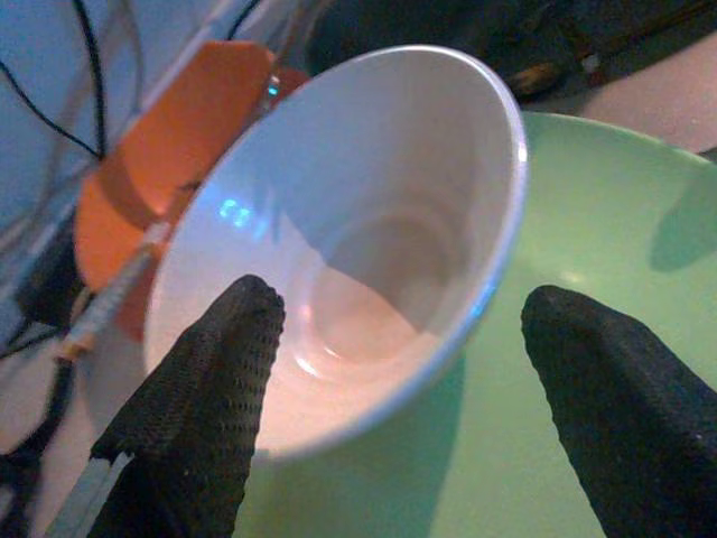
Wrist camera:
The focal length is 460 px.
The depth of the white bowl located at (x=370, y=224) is 0.210 m.
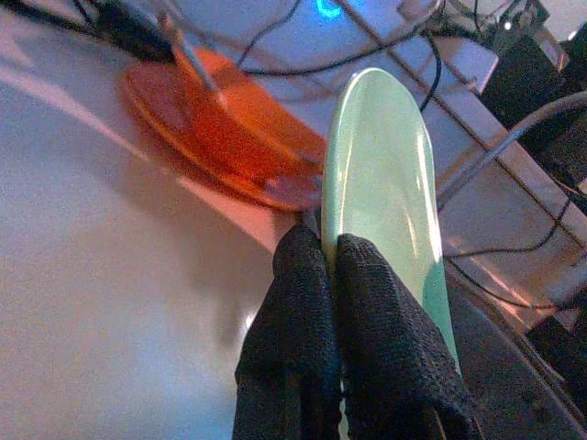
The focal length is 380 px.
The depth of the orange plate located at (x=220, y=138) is 0.309 m.
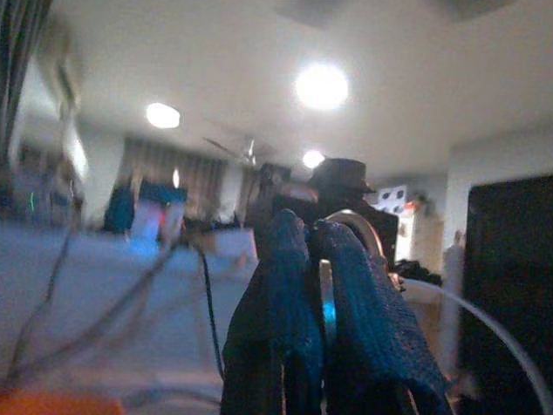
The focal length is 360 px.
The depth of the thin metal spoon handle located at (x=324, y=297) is 0.065 m.
